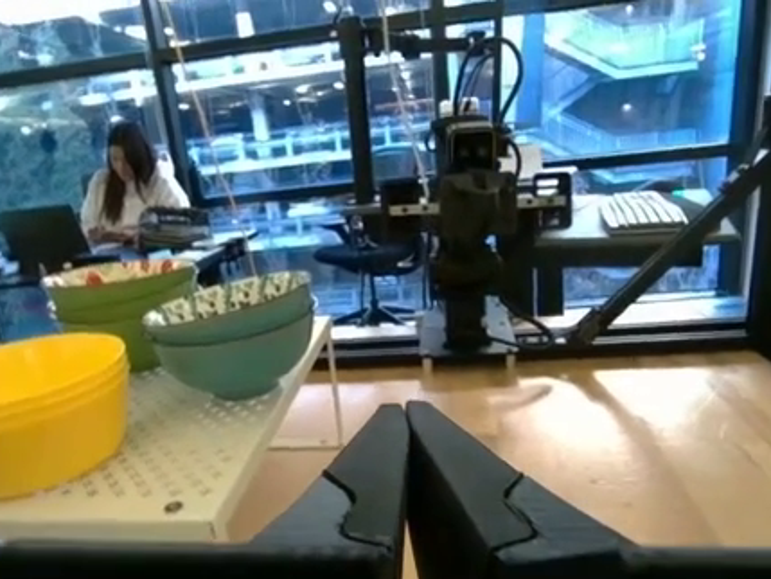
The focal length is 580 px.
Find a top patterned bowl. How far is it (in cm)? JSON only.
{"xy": [108, 285], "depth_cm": 42.8}
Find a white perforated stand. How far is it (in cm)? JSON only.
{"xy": [160, 495], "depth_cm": 29.5}
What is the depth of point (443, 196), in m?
0.57
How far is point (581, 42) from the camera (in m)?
2.85
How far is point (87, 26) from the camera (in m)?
3.03
